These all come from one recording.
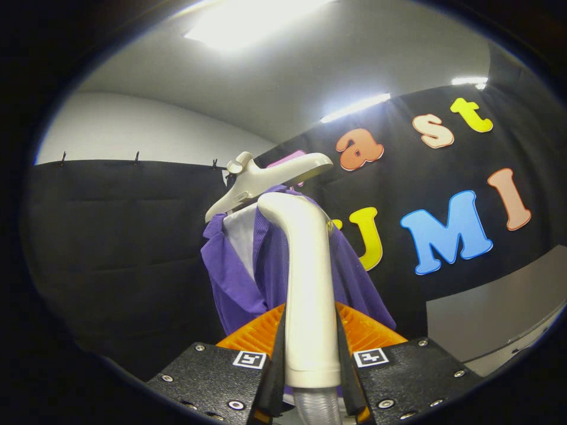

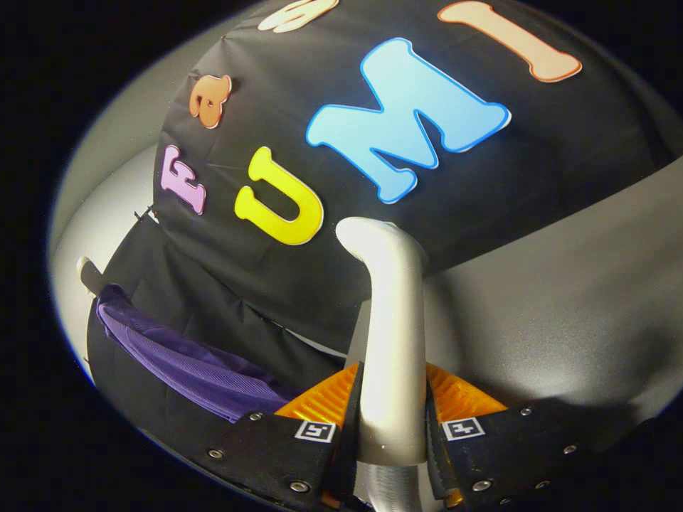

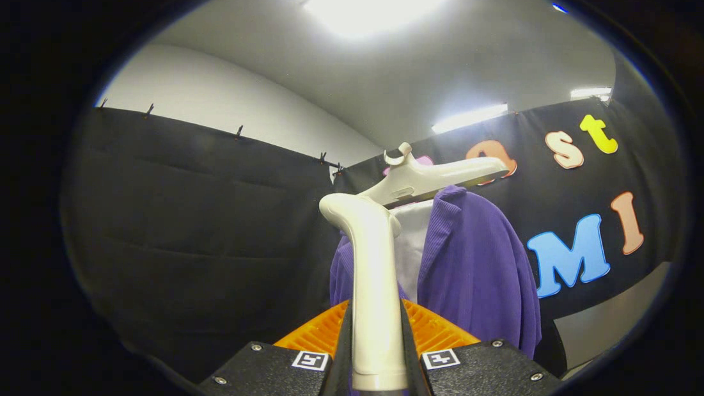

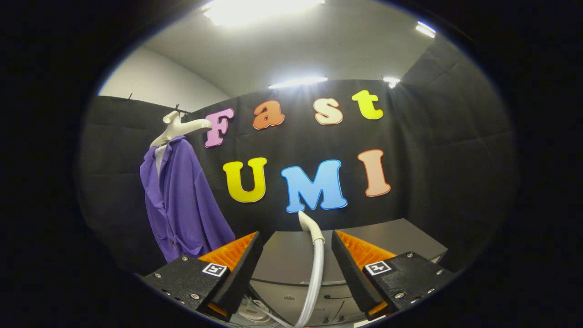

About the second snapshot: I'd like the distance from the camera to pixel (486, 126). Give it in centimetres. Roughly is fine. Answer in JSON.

{"value_cm": 28}

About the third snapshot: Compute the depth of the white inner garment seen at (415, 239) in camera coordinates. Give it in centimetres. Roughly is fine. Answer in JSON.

{"value_cm": 32}

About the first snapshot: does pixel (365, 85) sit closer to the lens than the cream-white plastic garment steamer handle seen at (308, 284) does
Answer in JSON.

{"value": false}

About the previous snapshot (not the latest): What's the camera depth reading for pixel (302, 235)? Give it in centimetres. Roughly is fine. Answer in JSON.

{"value_cm": 97}

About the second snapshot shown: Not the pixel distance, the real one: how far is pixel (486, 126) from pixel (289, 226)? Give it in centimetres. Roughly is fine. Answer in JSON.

{"value_cm": 62}

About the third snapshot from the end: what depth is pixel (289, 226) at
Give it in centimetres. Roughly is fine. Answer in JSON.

{"value_cm": 73}

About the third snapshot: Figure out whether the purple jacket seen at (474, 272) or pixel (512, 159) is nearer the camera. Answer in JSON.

{"value": "purple jacket seen at (474, 272)"}

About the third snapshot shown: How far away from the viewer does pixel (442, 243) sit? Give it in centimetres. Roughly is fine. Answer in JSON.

{"value_cm": 27}

